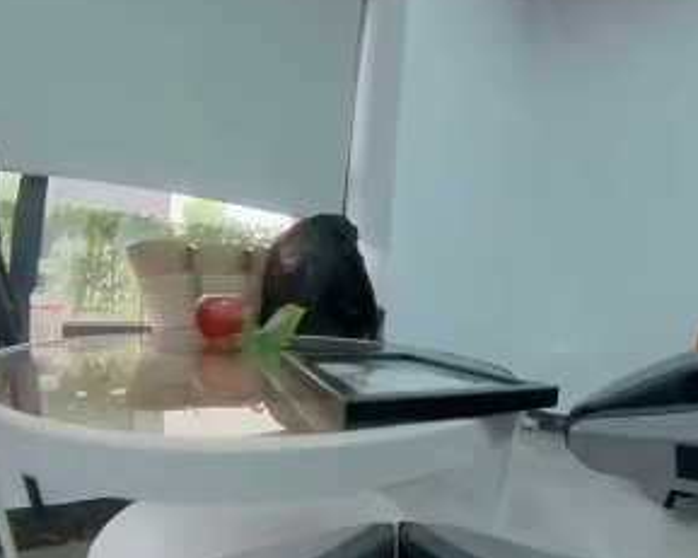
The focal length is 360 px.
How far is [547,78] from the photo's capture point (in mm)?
1912

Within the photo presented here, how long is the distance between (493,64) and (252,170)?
130.5 cm

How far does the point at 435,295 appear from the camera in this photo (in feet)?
4.210

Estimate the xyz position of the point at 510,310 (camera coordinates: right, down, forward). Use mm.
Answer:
(750, 132, 1597)

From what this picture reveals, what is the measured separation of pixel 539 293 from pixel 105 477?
1.957 metres

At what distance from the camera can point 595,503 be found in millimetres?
806

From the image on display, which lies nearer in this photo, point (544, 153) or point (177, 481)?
point (177, 481)

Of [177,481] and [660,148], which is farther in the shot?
[660,148]

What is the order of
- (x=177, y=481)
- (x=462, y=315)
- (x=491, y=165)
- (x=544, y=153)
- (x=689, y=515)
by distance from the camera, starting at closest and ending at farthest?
(x=177, y=481)
(x=689, y=515)
(x=462, y=315)
(x=491, y=165)
(x=544, y=153)

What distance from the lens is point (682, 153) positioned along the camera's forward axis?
132.0cm

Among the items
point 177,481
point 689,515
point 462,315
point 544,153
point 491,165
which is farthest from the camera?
point 544,153

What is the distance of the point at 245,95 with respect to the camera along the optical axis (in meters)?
1.121

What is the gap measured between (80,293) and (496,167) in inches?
63.42

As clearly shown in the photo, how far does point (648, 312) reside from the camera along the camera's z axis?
4.450 feet

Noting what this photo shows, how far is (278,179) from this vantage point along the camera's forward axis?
3.877 feet

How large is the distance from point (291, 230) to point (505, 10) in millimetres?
1839

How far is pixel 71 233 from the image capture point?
0.875 m

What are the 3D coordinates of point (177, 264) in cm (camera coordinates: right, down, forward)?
(-39.6, -4.1, 83.3)

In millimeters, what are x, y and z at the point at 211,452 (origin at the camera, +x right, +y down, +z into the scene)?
(-59, 70, 139)

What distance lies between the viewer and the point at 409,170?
122.8cm

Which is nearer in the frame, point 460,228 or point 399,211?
point 399,211

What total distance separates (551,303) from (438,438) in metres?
1.856

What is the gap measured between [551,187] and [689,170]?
27.85 inches
